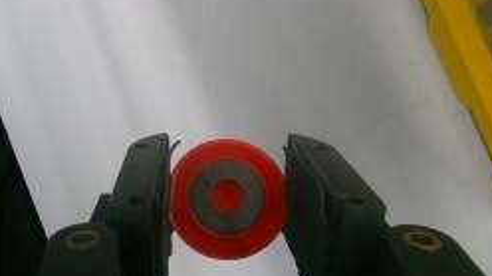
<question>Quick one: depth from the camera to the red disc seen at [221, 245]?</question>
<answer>About 3.4 inches.</answer>
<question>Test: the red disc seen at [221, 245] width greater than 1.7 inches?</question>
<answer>Nope.</answer>
